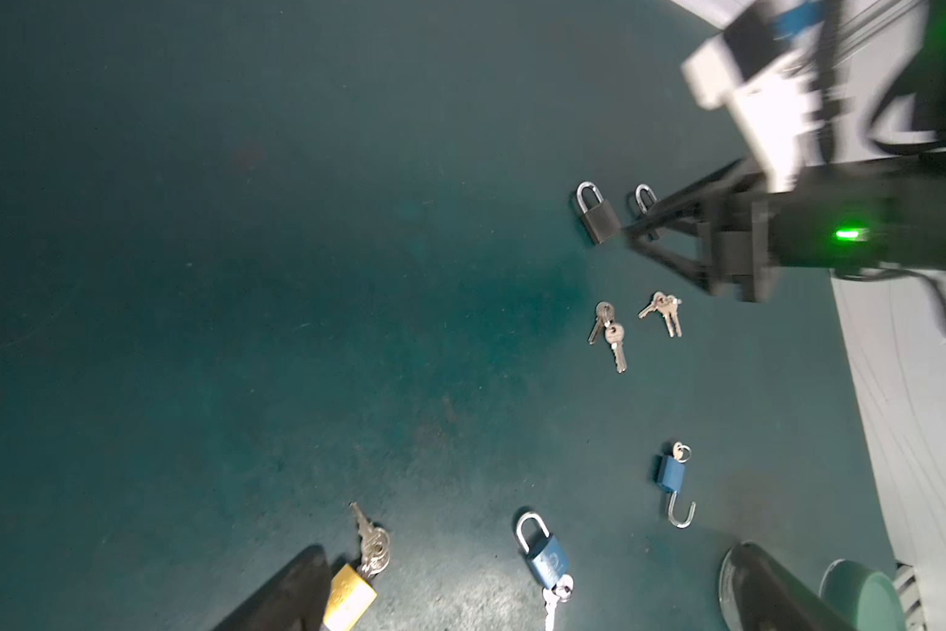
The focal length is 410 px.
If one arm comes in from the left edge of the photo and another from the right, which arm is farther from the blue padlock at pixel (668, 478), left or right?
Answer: left
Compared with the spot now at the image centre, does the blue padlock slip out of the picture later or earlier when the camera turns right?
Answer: later
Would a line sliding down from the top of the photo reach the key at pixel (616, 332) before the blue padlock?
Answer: yes
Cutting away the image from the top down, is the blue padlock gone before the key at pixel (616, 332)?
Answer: no
